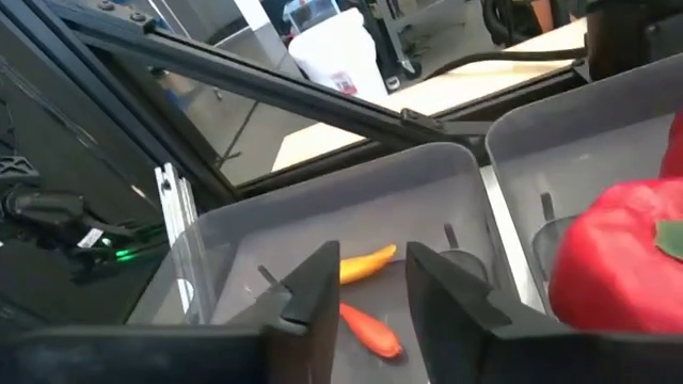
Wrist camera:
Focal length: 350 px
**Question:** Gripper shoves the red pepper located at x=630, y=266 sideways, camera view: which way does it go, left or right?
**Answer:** Right.

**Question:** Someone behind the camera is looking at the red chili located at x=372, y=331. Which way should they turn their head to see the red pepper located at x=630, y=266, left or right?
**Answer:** Right.

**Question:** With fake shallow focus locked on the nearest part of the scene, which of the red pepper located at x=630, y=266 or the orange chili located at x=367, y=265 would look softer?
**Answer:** The orange chili.

